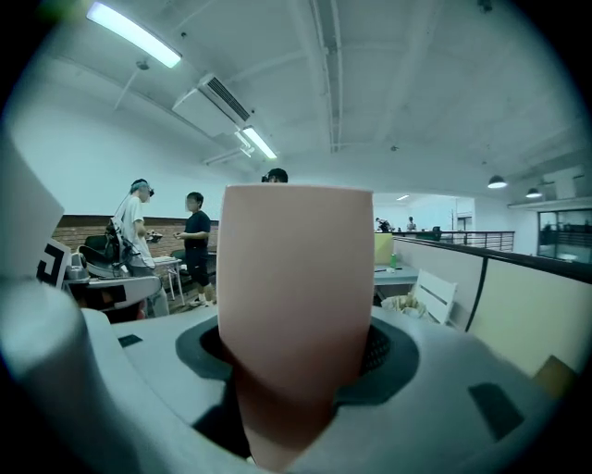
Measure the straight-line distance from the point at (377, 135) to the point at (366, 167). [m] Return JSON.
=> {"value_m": 0.862}
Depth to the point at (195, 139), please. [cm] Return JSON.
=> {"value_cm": 220.5}
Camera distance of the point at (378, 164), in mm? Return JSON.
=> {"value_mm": 3208}
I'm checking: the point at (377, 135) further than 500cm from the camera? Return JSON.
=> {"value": false}
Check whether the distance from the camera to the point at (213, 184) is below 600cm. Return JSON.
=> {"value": true}
